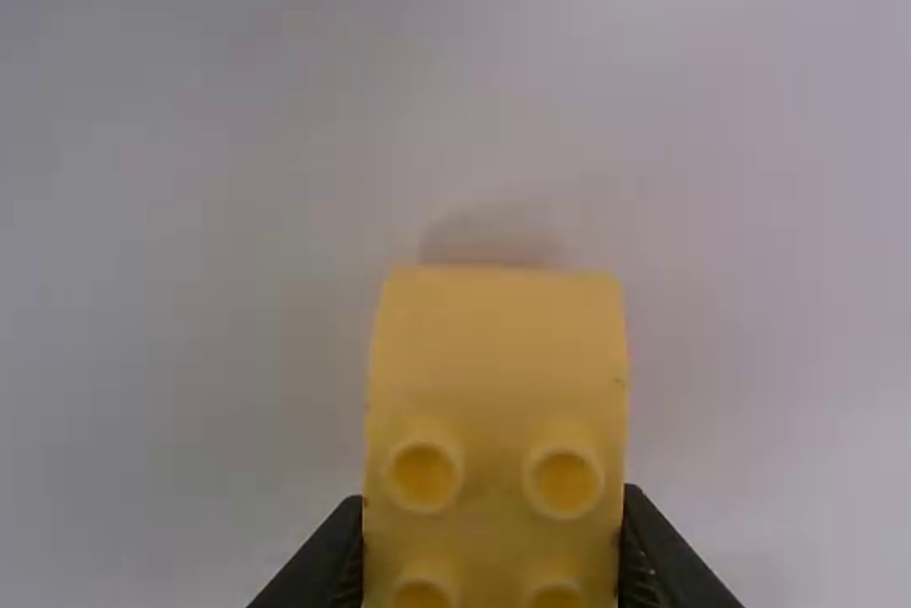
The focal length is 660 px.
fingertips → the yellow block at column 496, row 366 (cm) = 2.9
